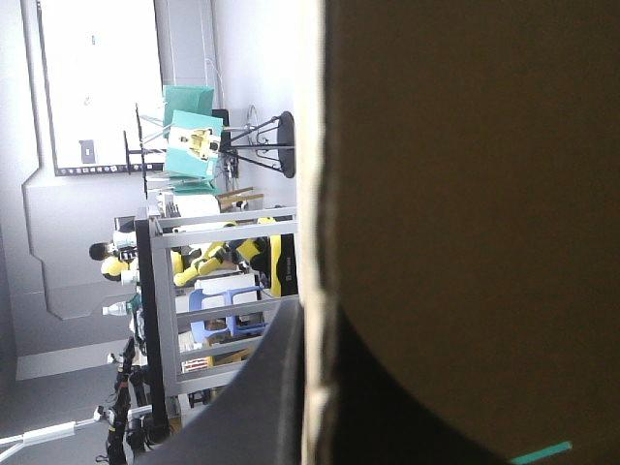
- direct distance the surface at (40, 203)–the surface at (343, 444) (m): 5.37
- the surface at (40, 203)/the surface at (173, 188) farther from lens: surface at (40, 203)
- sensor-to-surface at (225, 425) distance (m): 0.07
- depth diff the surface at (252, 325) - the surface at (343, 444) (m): 4.04
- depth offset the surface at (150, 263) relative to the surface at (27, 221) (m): -3.12
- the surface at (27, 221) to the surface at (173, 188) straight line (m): 2.52
